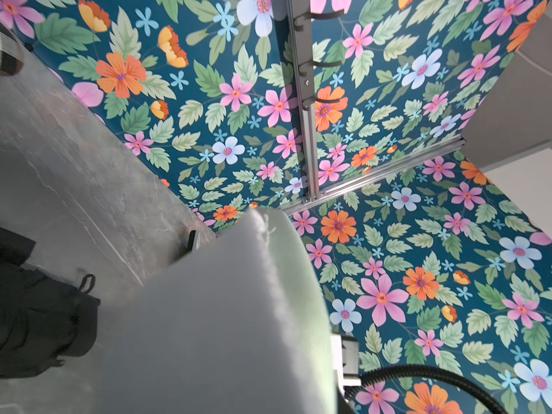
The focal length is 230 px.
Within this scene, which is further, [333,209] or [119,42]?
[333,209]

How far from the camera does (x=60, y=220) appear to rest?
25.9cm

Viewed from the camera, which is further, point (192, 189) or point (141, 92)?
point (192, 189)

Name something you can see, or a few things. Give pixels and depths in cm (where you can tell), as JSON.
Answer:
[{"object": "sleeve", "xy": [222, 323]}, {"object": "black umbrella", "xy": [8, 316], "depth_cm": 14.9}]

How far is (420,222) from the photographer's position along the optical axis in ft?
2.687

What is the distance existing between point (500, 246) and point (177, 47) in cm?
97.6

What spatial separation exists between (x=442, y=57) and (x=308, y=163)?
37.6 cm

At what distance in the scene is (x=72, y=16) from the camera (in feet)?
0.991

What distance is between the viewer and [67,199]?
0.910 feet

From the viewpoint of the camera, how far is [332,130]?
65.6 centimetres

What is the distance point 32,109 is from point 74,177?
0.089 metres

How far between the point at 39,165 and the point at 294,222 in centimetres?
74.1

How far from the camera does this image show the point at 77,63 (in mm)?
341

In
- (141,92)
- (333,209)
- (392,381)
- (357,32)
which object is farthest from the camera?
(333,209)

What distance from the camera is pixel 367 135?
2.382 feet

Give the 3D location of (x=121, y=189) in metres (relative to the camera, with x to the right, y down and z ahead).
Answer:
(-0.280, -0.030, 0.395)

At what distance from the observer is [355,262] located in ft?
2.606

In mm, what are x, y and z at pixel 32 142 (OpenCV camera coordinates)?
(-296, -74, 256)
